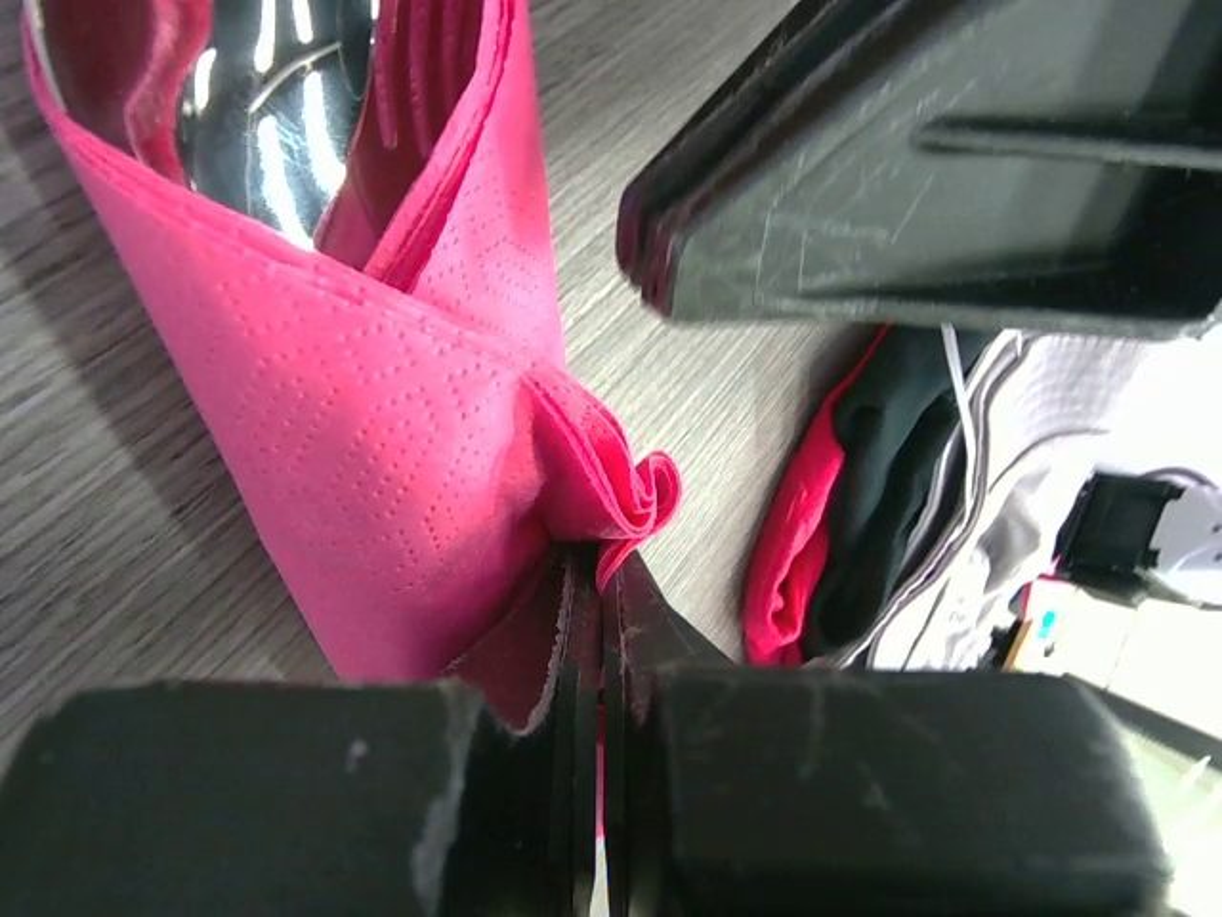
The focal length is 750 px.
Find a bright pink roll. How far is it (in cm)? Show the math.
Location: (409, 438)
Opposite edges: (189, 391), (547, 207)
Span in pixels = sqrt((547 - 189)**2 + (391 - 207)**2) = 403 px
Actual span ~ 5.6 cm
Depth = focal length * actual span / span in pixels = 750 * 5.6 / 403 = 10.4 cm
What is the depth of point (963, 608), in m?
0.379
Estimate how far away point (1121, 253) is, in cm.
10.8
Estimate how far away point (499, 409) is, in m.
0.100
